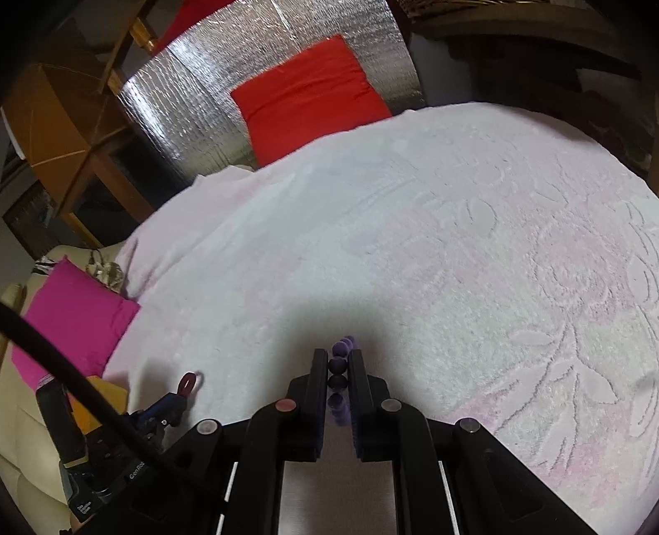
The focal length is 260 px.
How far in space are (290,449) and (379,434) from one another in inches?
1.06

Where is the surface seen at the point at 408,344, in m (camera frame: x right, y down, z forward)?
(0.055, 0.053, 0.166)

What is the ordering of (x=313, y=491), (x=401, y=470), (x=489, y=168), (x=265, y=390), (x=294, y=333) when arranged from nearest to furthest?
(x=401, y=470)
(x=313, y=491)
(x=265, y=390)
(x=294, y=333)
(x=489, y=168)

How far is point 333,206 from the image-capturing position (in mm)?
321

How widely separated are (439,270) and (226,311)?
0.768 ft

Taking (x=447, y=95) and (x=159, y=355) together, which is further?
(x=447, y=95)

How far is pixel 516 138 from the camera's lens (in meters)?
0.279

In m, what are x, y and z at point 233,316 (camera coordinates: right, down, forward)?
(-0.109, 0.054, 0.271)

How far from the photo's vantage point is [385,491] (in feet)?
0.345

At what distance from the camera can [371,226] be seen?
265mm

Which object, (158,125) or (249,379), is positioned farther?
(158,125)

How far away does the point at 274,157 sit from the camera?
65.0cm

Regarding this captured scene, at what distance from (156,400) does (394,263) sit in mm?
332

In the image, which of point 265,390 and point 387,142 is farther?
point 387,142

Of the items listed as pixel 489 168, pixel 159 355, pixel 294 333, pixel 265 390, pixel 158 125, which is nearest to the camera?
pixel 265 390

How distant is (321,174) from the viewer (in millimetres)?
415

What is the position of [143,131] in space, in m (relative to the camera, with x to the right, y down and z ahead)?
(-0.736, -0.564, 0.706)

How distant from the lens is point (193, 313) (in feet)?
1.036

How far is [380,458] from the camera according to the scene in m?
0.059

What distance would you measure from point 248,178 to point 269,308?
39.5 cm

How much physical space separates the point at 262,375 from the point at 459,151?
14.52 inches

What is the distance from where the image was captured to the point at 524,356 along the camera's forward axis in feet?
0.402
